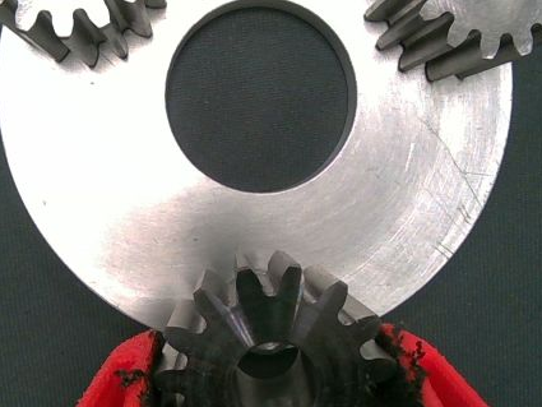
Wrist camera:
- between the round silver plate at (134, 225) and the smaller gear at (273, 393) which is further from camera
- The round silver plate.
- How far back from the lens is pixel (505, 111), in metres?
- 0.145 m.
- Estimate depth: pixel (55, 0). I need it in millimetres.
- 102 mm.
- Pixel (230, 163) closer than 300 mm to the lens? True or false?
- True.
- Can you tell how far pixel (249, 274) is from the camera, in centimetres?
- 8.3 cm.
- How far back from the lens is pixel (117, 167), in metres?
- 0.130 m.
